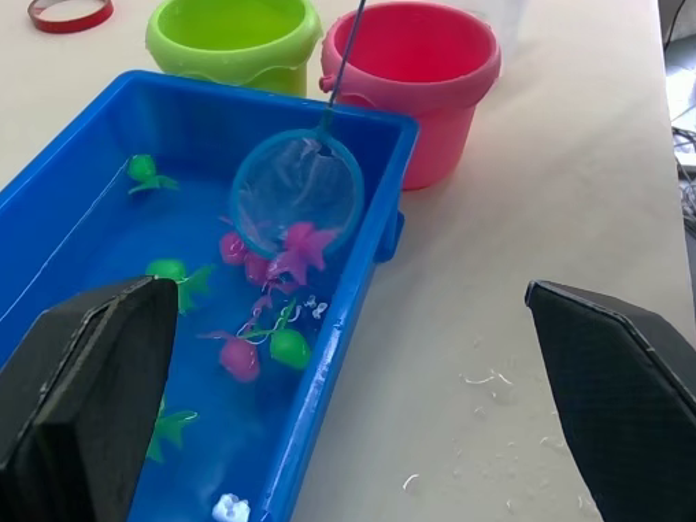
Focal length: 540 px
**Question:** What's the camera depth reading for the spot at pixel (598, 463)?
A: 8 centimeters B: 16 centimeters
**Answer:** A

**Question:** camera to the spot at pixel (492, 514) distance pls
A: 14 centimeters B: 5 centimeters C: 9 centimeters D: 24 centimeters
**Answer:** D

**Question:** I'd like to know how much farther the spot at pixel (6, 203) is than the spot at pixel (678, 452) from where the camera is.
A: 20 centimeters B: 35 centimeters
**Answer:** A

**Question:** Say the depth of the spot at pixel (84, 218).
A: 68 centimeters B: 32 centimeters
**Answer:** B

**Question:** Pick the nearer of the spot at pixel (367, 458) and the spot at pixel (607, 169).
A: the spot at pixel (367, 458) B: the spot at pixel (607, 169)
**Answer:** A

